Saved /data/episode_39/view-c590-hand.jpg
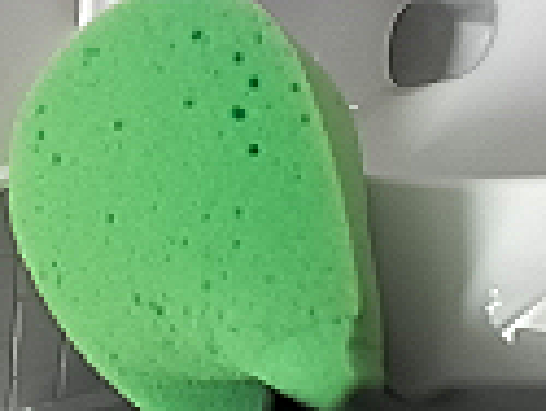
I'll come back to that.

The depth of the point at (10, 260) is five hundred fifty-nine millimetres.
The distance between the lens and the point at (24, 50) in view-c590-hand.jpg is two hundred fifty-one millimetres.
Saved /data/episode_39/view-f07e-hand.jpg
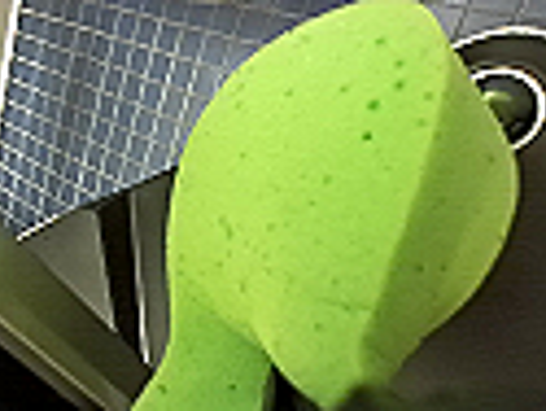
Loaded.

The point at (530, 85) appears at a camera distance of two hundred thirty millimetres.
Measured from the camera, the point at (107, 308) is three hundred eighty-six millimetres away.
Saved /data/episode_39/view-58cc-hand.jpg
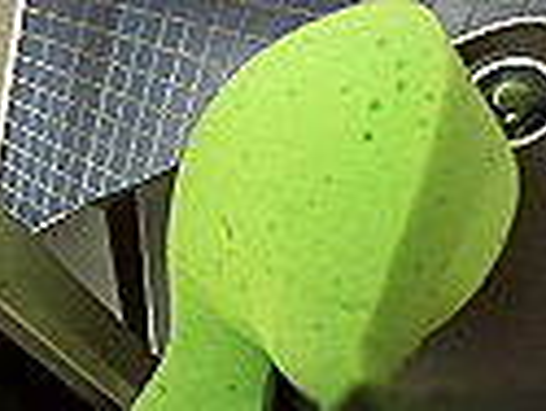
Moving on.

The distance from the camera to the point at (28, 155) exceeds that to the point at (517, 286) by six hundred eight millimetres.
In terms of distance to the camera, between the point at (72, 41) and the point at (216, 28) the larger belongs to the point at (72, 41).
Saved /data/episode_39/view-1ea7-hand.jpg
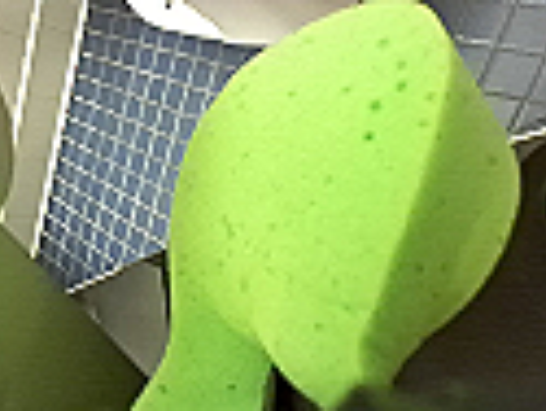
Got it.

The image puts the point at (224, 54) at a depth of six hundred eighty-nine millimetres.
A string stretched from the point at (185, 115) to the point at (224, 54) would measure one hundred thirty-six millimetres.
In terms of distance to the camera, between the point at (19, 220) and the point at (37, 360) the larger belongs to the point at (19, 220).
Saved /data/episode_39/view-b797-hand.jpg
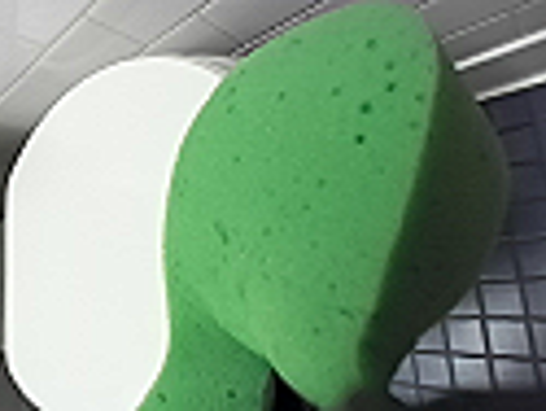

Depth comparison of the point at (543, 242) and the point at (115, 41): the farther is the point at (543, 242).
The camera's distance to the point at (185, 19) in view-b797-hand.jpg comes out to four hundred millimetres.
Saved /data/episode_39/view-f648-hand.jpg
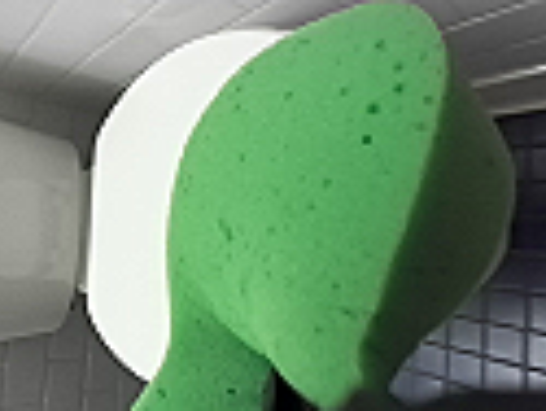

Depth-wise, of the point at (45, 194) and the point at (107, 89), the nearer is the point at (45, 194).
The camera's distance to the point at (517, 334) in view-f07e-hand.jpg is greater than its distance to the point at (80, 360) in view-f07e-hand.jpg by seventy-one millimetres.
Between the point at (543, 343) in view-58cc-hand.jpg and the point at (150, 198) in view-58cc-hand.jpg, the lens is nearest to the point at (543, 343) in view-58cc-hand.jpg.
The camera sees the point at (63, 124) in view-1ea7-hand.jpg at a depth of nine hundred seven millimetres.
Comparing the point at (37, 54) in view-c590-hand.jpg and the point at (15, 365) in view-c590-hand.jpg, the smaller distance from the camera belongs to the point at (37, 54) in view-c590-hand.jpg.
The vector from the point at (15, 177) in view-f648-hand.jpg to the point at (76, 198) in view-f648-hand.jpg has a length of ninety-six millimetres.
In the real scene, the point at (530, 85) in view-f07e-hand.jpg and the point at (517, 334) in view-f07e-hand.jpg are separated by one hundred forty-eight millimetres, point to point.
